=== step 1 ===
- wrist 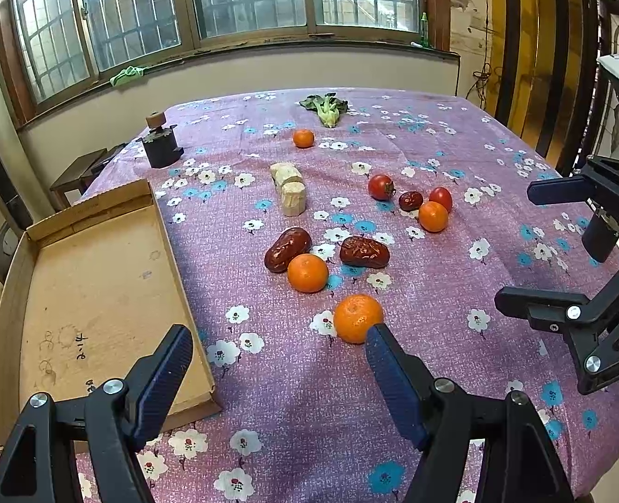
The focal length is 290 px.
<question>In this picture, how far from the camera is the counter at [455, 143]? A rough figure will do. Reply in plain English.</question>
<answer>Close to 18 in.</answer>
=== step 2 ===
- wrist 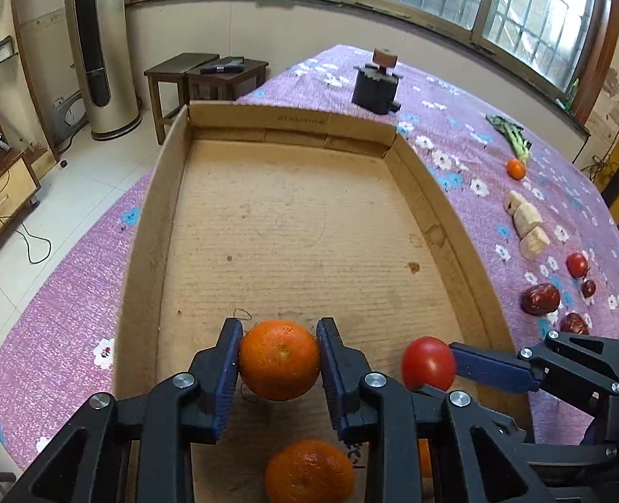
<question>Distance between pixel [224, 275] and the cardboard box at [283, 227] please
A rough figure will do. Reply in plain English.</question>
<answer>Straight line: 2 in.</answer>
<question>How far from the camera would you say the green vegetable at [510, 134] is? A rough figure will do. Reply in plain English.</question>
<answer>Depth: 17 in.</answer>
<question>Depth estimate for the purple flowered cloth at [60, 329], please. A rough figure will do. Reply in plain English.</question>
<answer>The depth is 5 in.</answer>
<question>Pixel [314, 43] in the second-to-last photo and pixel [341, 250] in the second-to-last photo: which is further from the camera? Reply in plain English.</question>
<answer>Pixel [314, 43] in the second-to-last photo is deeper.</answer>
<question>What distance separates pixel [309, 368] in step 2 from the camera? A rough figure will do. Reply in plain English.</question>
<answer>Close to 4 in.</answer>
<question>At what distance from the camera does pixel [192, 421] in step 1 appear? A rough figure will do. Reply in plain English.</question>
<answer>Around 6 in.</answer>
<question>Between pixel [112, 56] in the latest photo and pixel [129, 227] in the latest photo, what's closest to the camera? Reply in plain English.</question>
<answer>Pixel [129, 227] in the latest photo is nearer the lens.</answer>
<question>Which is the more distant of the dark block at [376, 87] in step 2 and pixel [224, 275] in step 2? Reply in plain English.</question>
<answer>The dark block at [376, 87] in step 2.</answer>
